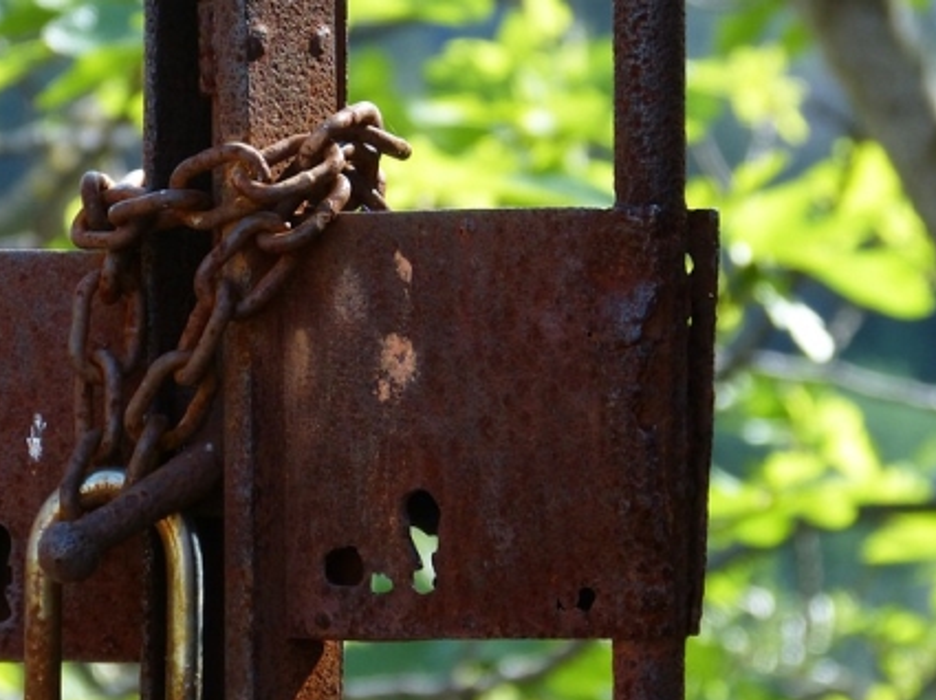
Input: I'm curious how wide the rusty metal plate at [492, 428] is. (Unit: metres) Just the number.
Output: 0.108
Input: Measure the straight-line distance from the metal chain at [223, 289] to the padlock shackle at [53, 615]. (Unit: metres) Just the number.
Output: 0.085
Input: What's the distance to the metal chain at [223, 289] from the camera position in metres? Just the number.
Output: 0.675
Input: the depth at the padlock shackle at [53, 615] in metres? Just the number.
Output: 0.694
